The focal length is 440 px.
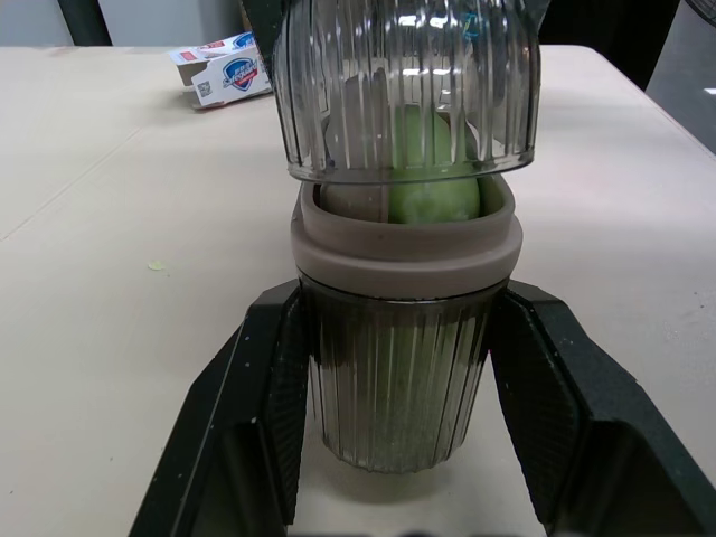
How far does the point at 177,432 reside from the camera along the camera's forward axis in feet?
0.20

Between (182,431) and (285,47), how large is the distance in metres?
0.06

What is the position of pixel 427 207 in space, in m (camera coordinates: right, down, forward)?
(0.011, -0.010, 0.073)

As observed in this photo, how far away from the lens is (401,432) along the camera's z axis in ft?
0.32

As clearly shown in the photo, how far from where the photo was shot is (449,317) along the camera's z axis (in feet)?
0.26

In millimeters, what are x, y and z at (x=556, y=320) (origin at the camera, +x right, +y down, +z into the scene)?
(33, 8, 73)

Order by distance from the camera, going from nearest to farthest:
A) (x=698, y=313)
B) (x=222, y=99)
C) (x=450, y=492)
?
(x=450, y=492), (x=698, y=313), (x=222, y=99)

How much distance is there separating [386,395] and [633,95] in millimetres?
389

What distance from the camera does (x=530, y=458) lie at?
75mm

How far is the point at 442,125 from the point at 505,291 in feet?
0.11

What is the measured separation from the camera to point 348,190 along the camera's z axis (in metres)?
0.08

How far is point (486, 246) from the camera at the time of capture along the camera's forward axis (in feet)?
0.25

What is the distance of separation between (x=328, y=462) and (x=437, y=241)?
0.07m

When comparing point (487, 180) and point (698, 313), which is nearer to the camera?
point (487, 180)

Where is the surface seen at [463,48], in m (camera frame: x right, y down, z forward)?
(0.016, -0.034, 0.067)

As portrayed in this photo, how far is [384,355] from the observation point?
0.08m

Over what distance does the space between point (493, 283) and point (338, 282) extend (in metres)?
0.03

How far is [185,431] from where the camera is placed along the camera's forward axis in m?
0.06

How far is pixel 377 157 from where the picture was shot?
0.07 metres

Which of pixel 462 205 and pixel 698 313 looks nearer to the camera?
pixel 462 205

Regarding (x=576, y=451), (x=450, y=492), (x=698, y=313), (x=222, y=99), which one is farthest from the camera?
(x=222, y=99)

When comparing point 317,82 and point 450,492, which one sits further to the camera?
point 450,492

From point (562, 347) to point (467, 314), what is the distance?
0.057 ft
